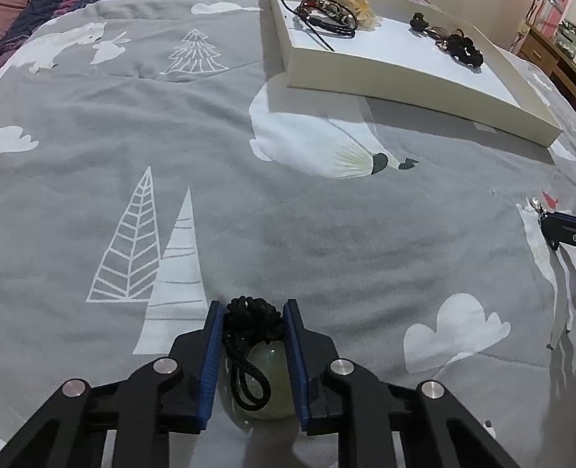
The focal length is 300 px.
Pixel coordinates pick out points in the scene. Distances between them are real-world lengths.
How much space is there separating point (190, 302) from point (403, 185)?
0.450 feet

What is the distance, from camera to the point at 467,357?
0.130m

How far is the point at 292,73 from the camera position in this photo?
190mm

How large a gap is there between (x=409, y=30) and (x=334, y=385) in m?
0.424

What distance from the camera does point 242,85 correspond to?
0.647 ft

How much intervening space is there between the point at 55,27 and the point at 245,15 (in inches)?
10.68

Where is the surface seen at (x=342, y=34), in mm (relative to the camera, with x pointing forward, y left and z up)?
(259, -62, 204)

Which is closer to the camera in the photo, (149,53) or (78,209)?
(78,209)

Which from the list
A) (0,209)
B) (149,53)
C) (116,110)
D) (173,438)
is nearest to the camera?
(173,438)

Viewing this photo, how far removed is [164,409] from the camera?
0.195 ft

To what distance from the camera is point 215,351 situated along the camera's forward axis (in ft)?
0.288

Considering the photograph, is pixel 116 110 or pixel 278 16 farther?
pixel 278 16

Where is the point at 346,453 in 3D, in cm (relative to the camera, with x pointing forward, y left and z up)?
(5.1, -1.4, -4.6)

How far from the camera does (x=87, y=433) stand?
0.154ft

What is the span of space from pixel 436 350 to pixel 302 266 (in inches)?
3.19

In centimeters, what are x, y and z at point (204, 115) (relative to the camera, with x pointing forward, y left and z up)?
(17.8, 5.2, 7.6)

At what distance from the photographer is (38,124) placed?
0.515 ft

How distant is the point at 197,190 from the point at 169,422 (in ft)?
0.383

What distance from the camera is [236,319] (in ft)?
0.359

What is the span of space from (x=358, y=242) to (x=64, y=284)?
14.9 cm

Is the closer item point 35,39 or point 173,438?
point 173,438

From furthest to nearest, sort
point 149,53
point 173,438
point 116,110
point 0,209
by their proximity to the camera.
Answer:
point 149,53 → point 116,110 → point 0,209 → point 173,438

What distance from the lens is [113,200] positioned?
0.140m
